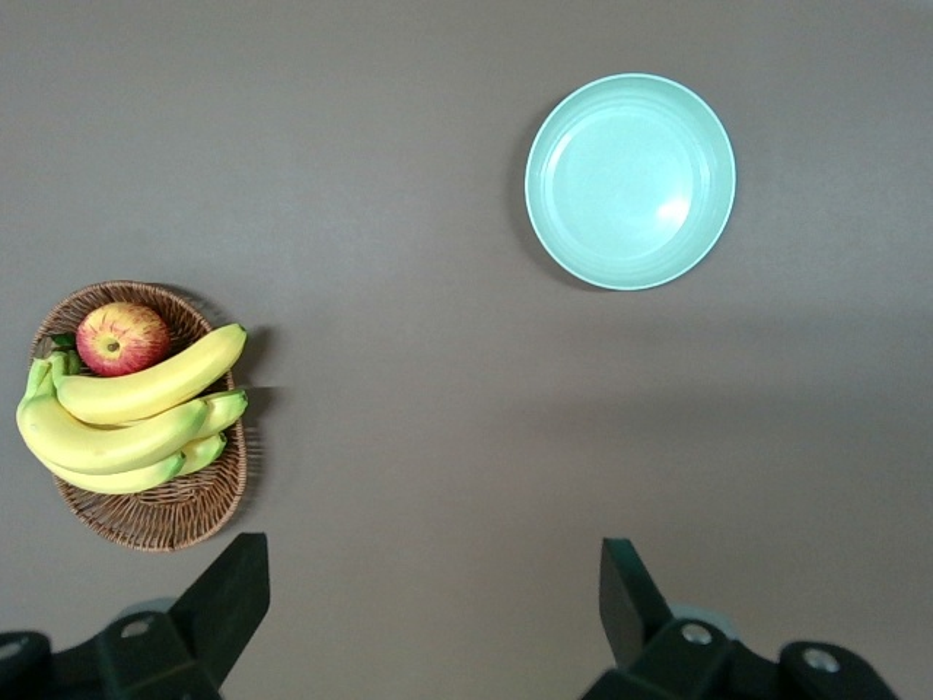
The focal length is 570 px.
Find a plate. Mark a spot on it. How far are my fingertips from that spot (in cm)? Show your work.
Where the fingertips would meet: pixel (435, 570), depth: about 16.4 cm
Plate: pixel (630, 174), depth: about 54.8 cm
Ahead = object depth - fingertip depth = 54.8 - 16.4 = 38.4 cm
Right of the fingertips: about 16.5 cm
Down from the fingertips: about -23.9 cm
Straight-line distance = sqrt(ahead^2 + right^2 + down^2) = sqrt(38.4^2 + 16.5^2 + (-23.9)^2) = 48.1 cm
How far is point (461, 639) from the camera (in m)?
0.624
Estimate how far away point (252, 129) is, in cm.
55.1
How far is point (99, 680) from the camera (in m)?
0.095
